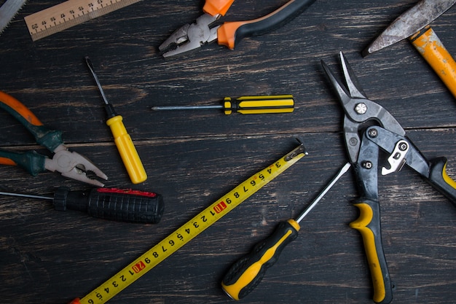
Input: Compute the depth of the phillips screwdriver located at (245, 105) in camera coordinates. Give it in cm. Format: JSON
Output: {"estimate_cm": 64.7}
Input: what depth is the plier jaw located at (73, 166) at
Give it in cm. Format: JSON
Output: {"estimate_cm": 64.6}
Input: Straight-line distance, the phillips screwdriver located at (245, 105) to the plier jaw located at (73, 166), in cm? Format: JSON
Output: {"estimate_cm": 17.9}
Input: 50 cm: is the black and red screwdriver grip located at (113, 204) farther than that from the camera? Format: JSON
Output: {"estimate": true}
